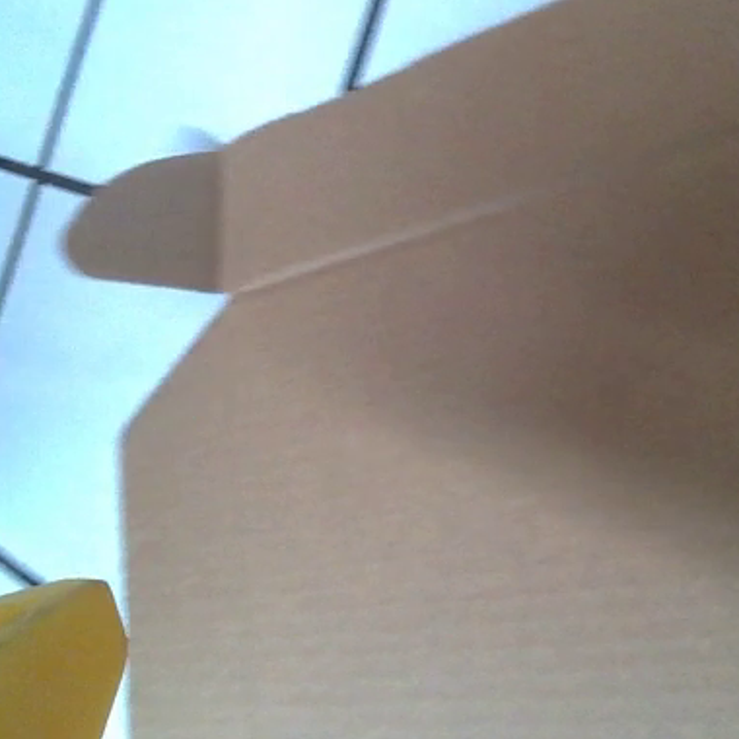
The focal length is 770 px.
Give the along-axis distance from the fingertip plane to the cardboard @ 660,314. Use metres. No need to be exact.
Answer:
The cardboard @ 660,314: 0.05 m.
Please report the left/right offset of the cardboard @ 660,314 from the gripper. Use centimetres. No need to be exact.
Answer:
3 cm right.
